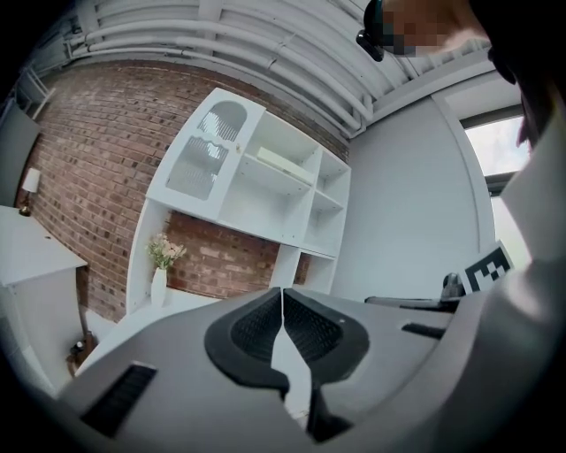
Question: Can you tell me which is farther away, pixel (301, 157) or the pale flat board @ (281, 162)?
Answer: pixel (301, 157)

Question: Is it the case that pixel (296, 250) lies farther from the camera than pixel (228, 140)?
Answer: Yes

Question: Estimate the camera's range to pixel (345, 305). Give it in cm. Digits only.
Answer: 7.2

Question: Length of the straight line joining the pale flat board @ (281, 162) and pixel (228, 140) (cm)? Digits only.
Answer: 26.7

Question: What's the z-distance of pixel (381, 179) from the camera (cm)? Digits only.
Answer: 101.5

